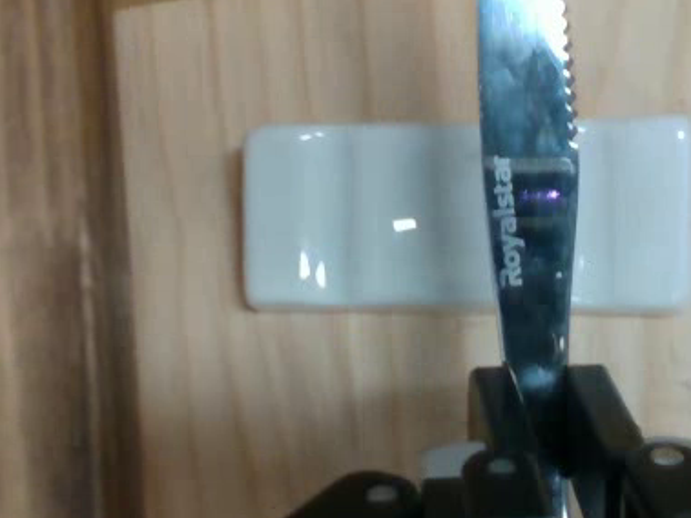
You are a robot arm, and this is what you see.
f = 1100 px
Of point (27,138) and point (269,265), point (269,265) is lower.
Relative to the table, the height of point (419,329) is 0 in.
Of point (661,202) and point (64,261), point (661,202) is lower.
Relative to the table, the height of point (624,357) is 0 in.
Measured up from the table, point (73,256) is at 4 in.
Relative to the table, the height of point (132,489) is 4 in.
